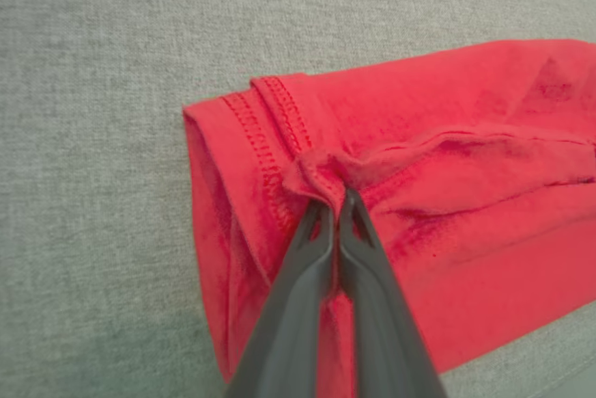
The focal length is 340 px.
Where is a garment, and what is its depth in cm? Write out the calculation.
Position in the image: (508, 145)
Endpoints: (449, 51), (495, 347)
Apparent span = √((495 - 449)² + (347 - 51)²) = 300 px
Actual span ≈ 14.3 cm
Distance from the camera = focal length · actual span / apparent span = 340 · 14.3 / 300 = 16.2 cm
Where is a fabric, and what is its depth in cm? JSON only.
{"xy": [60, 44], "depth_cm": 10.7}
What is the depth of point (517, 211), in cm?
15.7
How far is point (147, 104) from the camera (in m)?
0.11
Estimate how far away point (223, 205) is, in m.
0.12
